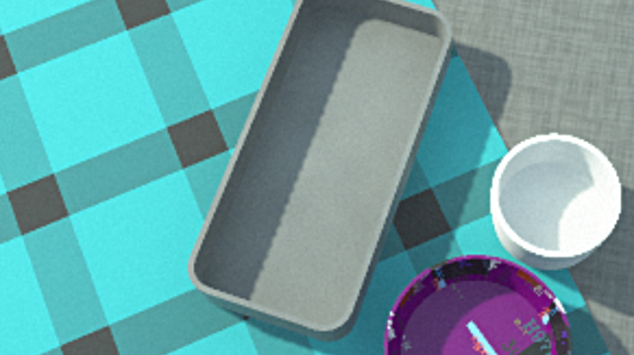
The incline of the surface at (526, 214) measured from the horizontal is 0°.
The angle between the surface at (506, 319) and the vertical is 90°.
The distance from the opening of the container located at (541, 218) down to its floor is 17mm.
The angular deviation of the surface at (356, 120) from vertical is 90°.
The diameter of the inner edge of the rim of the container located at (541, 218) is 36mm.
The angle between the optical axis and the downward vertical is 20°.
